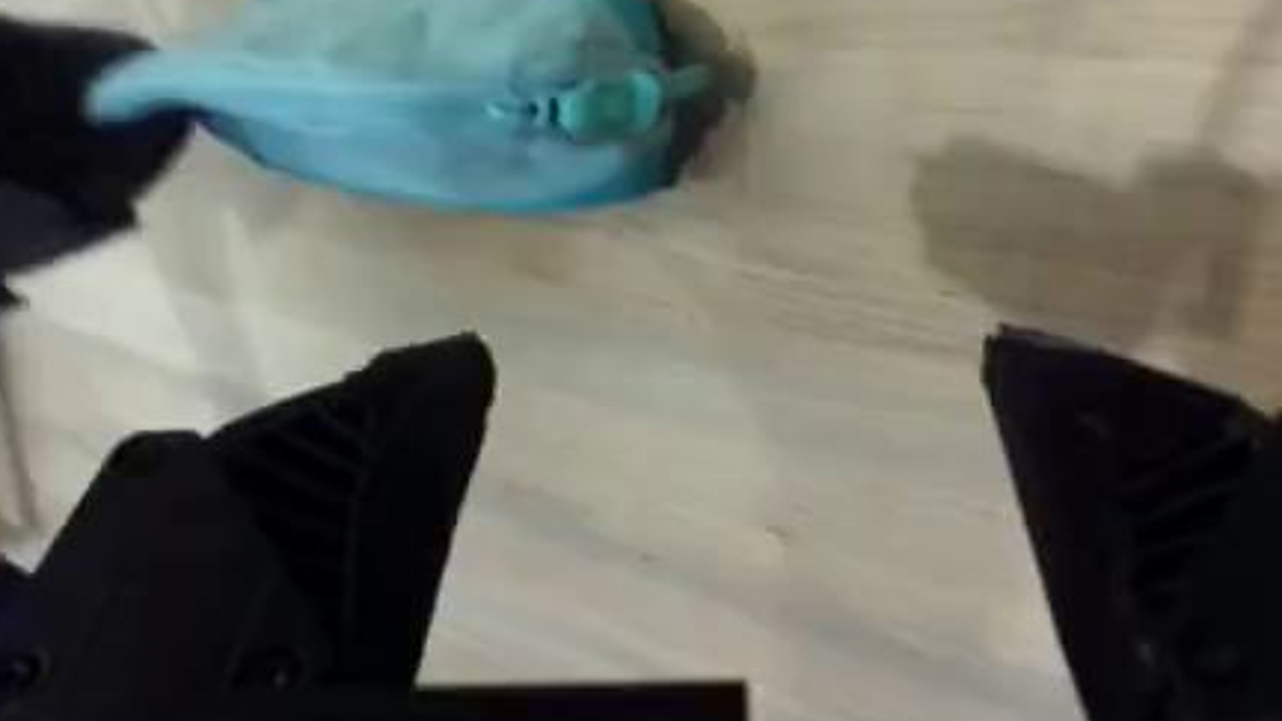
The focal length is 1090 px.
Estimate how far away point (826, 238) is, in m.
0.34
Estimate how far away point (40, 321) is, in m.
0.69
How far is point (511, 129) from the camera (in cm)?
31.1
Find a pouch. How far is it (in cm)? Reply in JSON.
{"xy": [437, 87], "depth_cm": 31.1}
